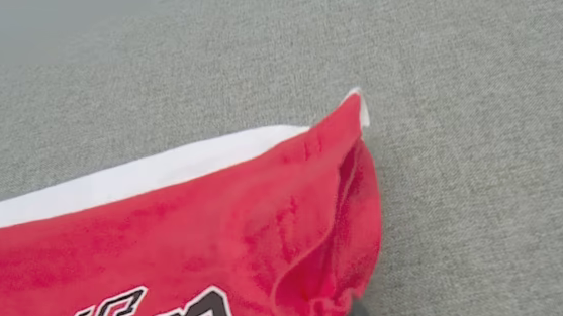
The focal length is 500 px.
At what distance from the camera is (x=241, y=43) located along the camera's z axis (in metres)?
0.271

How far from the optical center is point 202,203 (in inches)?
6.16

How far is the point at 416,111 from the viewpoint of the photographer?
191mm

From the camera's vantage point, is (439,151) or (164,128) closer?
(439,151)

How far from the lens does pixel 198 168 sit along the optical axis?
180 mm

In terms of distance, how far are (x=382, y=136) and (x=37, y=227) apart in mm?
124

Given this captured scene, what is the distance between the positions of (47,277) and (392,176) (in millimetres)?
118

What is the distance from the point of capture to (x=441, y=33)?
0.224 meters

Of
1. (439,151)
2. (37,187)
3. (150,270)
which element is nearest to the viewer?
(150,270)

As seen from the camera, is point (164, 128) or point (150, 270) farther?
point (164, 128)

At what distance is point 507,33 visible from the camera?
21.2 centimetres

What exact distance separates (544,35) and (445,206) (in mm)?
95

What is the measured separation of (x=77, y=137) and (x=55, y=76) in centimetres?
7.9

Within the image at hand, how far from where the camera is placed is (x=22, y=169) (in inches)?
9.73

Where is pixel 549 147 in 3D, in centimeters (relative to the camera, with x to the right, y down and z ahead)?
(8.7, -0.4, 16.1)

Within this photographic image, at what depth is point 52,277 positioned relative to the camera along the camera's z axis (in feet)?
0.524

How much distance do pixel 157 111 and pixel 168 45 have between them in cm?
6.0

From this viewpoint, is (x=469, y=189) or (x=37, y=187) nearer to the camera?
(x=469, y=189)

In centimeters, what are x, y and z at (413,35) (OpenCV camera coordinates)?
(5.7, -5.2, 22.8)

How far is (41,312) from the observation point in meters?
0.149

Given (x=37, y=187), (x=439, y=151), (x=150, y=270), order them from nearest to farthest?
1. (x=150, y=270)
2. (x=439, y=151)
3. (x=37, y=187)

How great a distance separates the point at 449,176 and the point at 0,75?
300 millimetres

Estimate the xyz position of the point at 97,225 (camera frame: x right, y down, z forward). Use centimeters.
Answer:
(-6.0, 2.2, 16.5)
